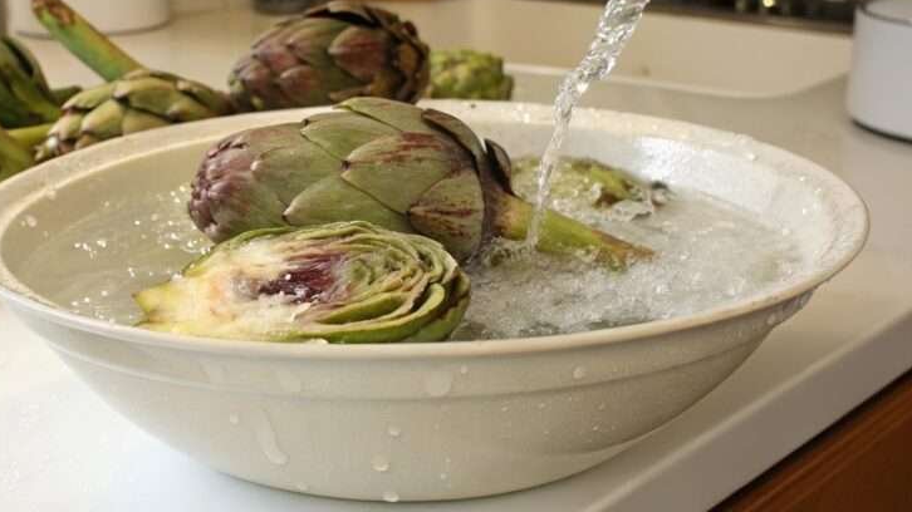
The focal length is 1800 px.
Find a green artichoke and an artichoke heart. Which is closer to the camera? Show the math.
Green artichoke: at (377, 182), depth: about 73.6 cm
Artichoke heart: at (315, 289), depth: about 66.1 cm
Comparison: 66.1 < 73.6
Closer to the camera: artichoke heart
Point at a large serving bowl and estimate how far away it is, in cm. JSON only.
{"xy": [403, 385], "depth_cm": 61.4}
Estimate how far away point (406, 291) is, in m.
0.65
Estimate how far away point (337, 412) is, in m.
0.63
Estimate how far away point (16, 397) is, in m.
0.77
